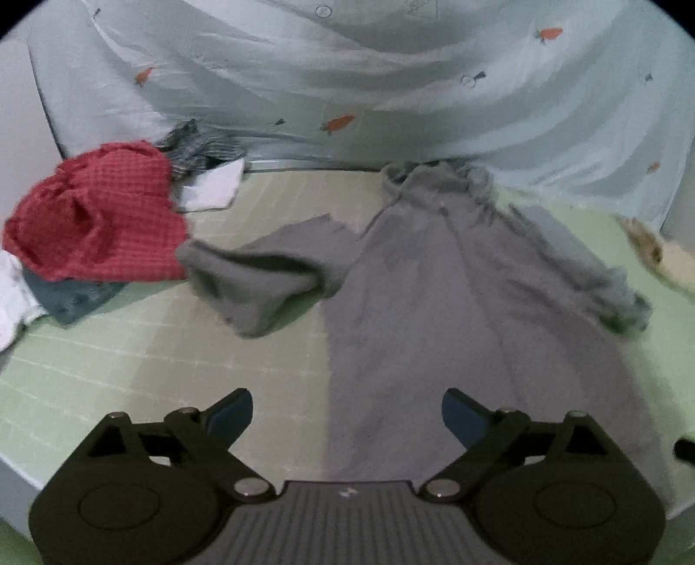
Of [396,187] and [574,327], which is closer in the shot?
[574,327]

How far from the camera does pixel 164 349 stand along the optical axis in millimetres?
322

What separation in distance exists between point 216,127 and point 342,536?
746mm

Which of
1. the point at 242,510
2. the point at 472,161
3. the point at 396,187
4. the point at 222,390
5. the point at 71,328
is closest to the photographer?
the point at 242,510

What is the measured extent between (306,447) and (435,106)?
576mm

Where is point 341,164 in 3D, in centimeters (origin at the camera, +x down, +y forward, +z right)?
(-31.6, 61.9, -0.7)

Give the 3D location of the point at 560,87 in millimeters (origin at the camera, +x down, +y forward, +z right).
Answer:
(-442, 402, 412)

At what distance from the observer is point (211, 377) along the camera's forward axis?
0.987ft

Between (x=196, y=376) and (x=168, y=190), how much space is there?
35.0cm

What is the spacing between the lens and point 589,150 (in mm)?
497

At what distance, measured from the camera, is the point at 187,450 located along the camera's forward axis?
72mm

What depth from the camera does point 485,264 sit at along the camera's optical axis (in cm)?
40.0

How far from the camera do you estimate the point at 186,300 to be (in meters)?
0.37

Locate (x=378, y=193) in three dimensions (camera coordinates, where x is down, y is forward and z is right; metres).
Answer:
(-0.222, 0.552, 0.060)

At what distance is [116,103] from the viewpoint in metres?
0.48

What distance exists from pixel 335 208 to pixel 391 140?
19.9cm

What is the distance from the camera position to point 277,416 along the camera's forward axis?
27.6cm

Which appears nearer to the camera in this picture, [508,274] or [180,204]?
[508,274]

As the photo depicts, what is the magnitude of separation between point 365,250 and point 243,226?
0.705ft

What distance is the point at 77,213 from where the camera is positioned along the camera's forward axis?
0.31 meters

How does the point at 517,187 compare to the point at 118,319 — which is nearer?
the point at 118,319

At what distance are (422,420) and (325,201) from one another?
0.41 metres

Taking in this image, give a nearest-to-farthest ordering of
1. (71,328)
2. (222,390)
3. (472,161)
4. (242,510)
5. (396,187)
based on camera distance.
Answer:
(242,510), (222,390), (71,328), (396,187), (472,161)
